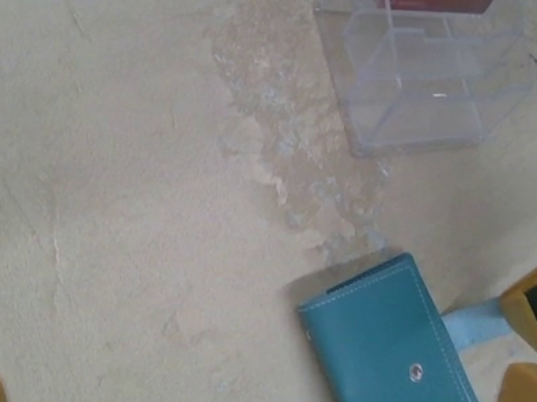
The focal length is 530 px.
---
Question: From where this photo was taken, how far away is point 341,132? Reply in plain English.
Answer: The camera depth at point 341,132 is 30.6 centimeters.

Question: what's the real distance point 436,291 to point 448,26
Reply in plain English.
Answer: A straight line from point 436,291 to point 448,26 would be 18.4 centimeters long.

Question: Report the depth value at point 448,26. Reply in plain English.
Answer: Along the camera's viewing axis, point 448,26 is 36.8 centimeters out.

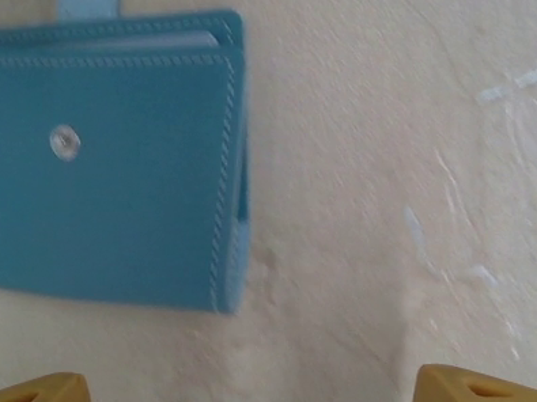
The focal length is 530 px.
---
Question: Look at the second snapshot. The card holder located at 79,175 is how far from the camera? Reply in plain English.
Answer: The card holder located at 79,175 is at a depth of 14.3 centimeters.

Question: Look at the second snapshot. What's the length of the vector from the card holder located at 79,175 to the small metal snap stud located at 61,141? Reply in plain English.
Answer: The straight-line distance between the card holder located at 79,175 and the small metal snap stud located at 61,141 is 1.1 centimeters.

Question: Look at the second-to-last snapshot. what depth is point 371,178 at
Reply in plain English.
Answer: Relative to the camera, point 371,178 sits at a depth of 30.7 centimeters.

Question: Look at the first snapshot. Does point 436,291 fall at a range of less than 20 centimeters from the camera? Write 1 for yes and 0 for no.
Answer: 0

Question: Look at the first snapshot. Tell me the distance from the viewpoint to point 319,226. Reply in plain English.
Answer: Point 319,226 appears at a camera distance of 28.4 centimeters.

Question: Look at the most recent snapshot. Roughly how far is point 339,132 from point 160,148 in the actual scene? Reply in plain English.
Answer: The distance from point 339,132 to point 160,148 is 4.8 centimeters.

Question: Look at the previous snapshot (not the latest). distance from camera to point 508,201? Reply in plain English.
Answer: The z-distance from the camera to point 508,201 is 35.3 centimeters.

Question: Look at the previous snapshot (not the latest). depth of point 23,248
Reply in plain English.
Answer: Along the camera's viewing axis, point 23,248 is 21.7 centimeters out.

